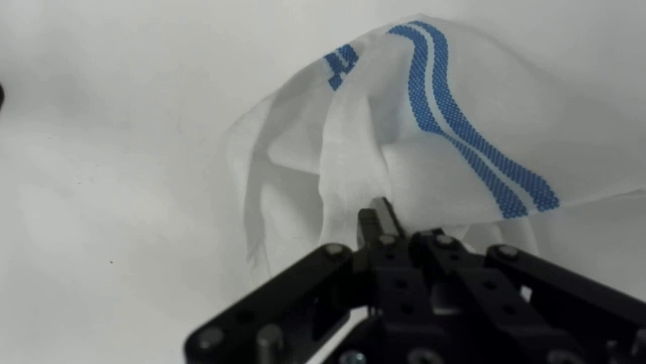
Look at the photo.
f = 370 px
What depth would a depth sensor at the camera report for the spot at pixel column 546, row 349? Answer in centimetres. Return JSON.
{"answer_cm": 7.5}
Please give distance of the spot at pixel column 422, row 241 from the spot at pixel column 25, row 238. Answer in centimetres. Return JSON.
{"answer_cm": 40.7}
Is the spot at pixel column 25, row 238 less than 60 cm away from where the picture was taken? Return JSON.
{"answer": true}
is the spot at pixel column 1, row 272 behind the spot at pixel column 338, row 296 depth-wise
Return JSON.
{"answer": true}
